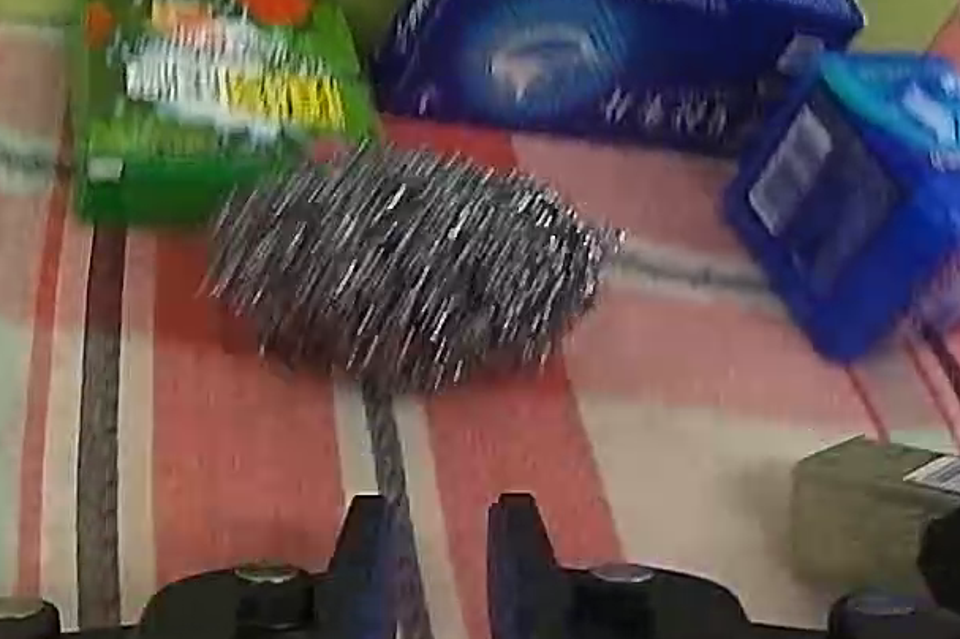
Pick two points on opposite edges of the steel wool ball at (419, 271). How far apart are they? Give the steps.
Physical size ≈ 6.6 cm
Endpoints: (220, 218), (581, 315)
Size in the image = √((581 - 220)² + (315 - 218)²) = 374 px
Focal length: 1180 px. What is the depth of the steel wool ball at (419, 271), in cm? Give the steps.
Depth = focal length × physical size / size in the image = 1180 × 6.6 / 374 = 20.8 cm
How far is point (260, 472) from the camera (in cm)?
19.3
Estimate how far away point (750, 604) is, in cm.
20.6
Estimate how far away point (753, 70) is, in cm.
28.1
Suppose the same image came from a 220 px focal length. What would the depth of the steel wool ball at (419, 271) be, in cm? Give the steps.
Depth = focal length × physical size / size in the image = 220 × 6.6 / 374 = 3.9 cm
